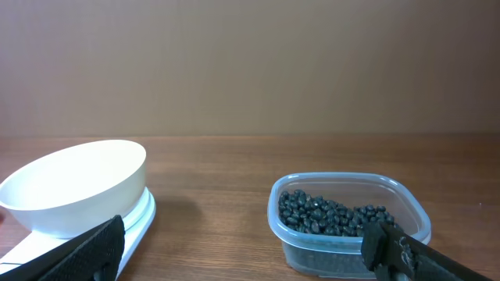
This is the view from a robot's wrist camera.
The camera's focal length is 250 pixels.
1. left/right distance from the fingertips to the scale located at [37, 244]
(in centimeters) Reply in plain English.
The side-to-side move that centers the gripper on the scale located at [37, 244] is 26.7 cm to the left.
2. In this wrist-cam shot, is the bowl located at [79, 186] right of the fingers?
no
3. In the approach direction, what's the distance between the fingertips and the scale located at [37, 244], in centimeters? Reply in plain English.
In the gripper's forward direction, the gap from the tips to the scale located at [37, 244] measures 15.9 cm.
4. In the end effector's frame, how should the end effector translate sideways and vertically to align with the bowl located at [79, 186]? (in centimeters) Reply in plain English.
The in-plane displacement from the gripper axis to the bowl located at [79, 186] amounts to 24.8 cm to the left and 14.4 cm down.
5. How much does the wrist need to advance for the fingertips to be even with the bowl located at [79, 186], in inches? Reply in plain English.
The along-axis distance from the fingertips to the bowl located at [79, 186] works out to 9.2 in.
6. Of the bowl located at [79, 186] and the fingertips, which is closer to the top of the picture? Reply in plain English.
The bowl located at [79, 186] is closer to the top edge than the fingertips.
